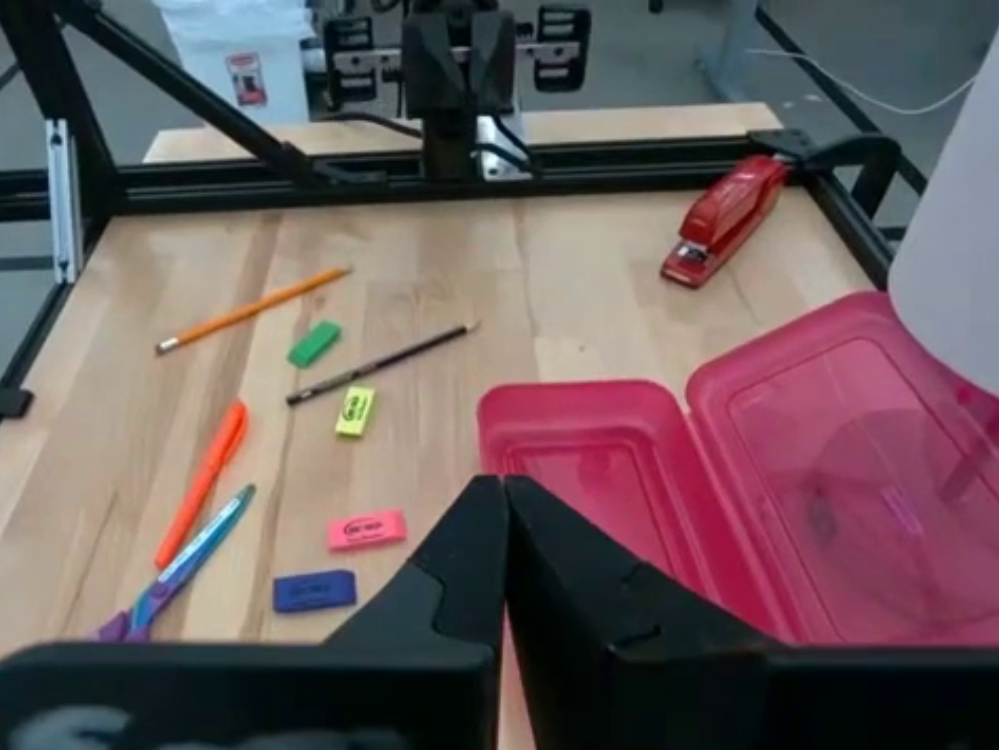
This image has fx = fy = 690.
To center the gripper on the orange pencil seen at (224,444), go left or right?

Left

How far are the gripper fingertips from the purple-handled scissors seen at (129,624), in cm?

37.1 cm

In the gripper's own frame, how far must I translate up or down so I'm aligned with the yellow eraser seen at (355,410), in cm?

Down: 14.1 cm

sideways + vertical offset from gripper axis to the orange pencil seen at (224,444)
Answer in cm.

Left: 16.1 cm / down: 15.7 cm

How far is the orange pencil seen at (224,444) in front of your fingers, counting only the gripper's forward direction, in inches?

13.7 in

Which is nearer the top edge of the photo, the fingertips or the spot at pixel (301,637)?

The fingertips

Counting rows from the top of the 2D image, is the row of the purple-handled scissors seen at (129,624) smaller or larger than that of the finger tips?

Larger

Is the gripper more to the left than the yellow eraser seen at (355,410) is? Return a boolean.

False

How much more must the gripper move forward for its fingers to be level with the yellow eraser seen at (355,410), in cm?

37.5 cm

